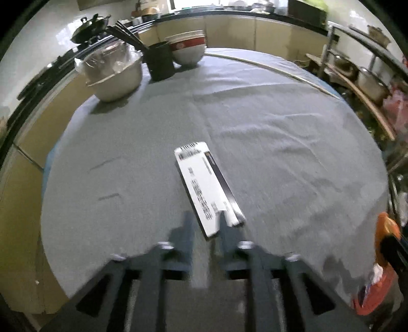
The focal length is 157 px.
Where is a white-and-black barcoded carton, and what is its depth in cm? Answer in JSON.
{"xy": [204, 186], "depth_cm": 19.6}
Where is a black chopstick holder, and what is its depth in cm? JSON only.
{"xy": [161, 62], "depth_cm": 34.1}
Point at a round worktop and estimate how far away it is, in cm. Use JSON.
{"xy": [280, 153], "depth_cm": 22.6}
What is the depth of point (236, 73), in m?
0.38
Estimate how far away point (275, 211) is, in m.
0.18
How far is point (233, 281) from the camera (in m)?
0.15
